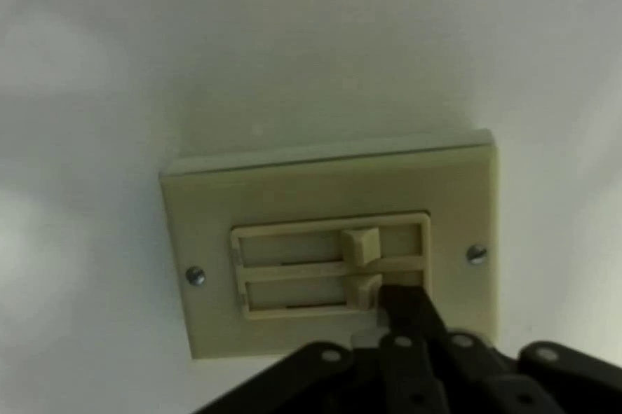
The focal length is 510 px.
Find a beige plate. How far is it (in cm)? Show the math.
Pixel: (280, 192)
Edges: (174, 255), (497, 235)
Size in the image = √((497 − 174)² + (255 − 235)²) = 324 px
Actual size ≈ 11.0 cm
Distance = focal length × actual size / size in the image = 510 × 11.0 / 324 = 17.3 cm
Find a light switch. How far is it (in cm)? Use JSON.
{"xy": [329, 251], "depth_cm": 17.3}
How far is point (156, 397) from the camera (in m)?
0.249
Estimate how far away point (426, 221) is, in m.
0.167
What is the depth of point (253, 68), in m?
0.198
